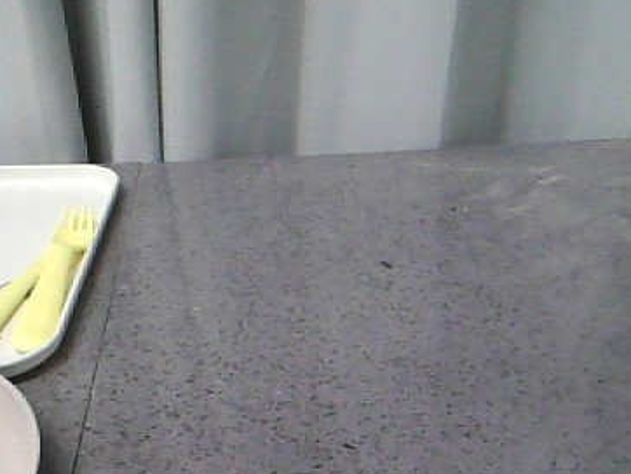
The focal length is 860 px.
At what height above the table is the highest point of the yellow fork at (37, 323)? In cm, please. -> 1.7 centimeters
